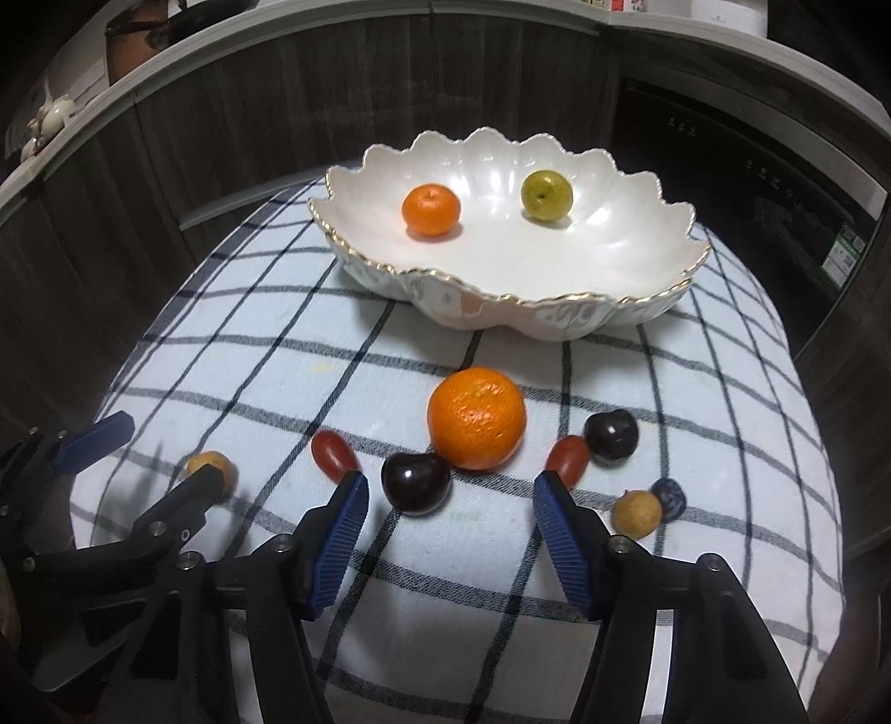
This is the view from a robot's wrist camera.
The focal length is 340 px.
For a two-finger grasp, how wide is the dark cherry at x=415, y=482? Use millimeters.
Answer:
It measures about 29 millimeters.
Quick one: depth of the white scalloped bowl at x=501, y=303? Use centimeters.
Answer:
Its depth is about 14.1 centimeters.
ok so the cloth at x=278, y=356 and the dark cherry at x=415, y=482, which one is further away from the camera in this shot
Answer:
The cloth.
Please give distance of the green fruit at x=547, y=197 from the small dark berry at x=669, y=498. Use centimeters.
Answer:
Approximately 24.5 centimeters.
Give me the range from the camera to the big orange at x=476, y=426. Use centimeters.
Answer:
The big orange at x=476, y=426 sits about 13.5 centimeters away.
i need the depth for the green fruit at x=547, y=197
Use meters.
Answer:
0.252 meters, roughly.
